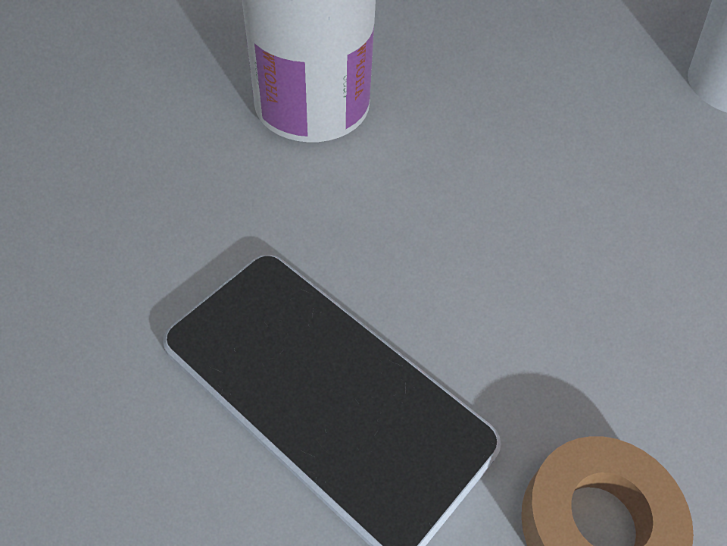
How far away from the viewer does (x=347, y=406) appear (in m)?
0.308

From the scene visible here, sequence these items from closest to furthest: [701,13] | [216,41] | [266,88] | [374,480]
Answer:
[374,480]
[266,88]
[216,41]
[701,13]

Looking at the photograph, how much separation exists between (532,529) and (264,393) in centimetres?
12.5

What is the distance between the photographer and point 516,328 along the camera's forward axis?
1.128ft

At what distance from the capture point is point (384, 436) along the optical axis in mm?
301

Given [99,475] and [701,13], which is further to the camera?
[701,13]

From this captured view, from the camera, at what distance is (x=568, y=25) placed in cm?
48.4

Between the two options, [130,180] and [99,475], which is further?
[130,180]

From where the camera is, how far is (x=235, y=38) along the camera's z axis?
46.2 centimetres

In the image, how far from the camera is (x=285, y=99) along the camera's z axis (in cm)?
37.9

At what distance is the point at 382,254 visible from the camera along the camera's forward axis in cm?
36.6

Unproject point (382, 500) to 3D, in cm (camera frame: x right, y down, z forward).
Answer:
(0.8, 9.3, 28.6)

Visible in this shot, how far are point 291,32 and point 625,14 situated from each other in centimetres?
27.5

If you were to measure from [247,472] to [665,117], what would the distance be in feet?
1.076

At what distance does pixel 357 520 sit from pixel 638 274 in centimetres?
19.5

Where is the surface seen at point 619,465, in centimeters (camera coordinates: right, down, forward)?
(10.5, 7.9, 28.7)

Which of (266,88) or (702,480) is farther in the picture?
(266,88)

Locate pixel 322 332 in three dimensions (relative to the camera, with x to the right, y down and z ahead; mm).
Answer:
(-19, 28, 329)

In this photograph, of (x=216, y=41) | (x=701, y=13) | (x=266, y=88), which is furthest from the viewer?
(x=701, y=13)

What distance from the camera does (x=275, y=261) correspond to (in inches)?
13.83

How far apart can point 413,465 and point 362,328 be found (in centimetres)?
6.9

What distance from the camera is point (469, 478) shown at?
11.49 inches

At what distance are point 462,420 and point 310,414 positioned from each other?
0.219 feet
